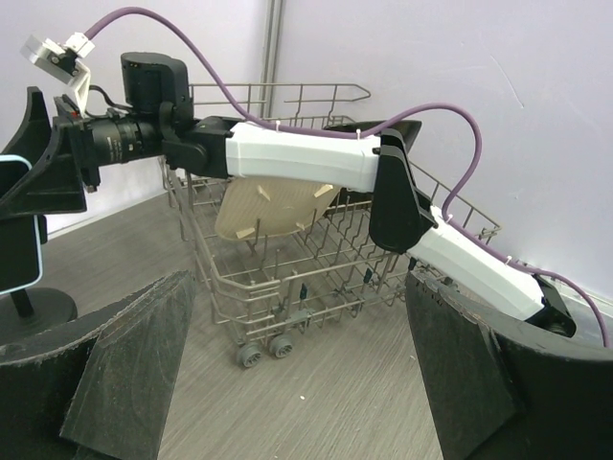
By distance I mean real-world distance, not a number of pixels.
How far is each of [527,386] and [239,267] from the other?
1.981 ft

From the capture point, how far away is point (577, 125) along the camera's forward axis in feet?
2.196

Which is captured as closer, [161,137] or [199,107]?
[161,137]

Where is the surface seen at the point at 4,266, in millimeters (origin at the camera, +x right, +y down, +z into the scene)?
(-328, 38, 402)

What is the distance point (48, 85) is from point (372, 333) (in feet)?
2.125

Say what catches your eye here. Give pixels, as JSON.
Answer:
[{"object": "dish rack", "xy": [288, 277]}]

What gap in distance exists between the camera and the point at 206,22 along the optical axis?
2.561ft

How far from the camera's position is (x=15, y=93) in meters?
0.565

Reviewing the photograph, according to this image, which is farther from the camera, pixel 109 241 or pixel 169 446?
pixel 109 241

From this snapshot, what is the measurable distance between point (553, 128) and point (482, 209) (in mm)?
207

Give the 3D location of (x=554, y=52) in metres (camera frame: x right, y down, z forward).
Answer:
(0.429, -0.313, 0.647)

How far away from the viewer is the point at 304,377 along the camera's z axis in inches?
19.90

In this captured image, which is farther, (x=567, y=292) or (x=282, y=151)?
(x=567, y=292)

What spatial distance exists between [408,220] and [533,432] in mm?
368

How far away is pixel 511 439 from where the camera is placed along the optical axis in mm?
76

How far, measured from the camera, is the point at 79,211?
1.346ft

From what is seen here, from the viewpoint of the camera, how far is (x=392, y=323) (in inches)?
24.05

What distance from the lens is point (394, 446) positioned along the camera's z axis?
450mm
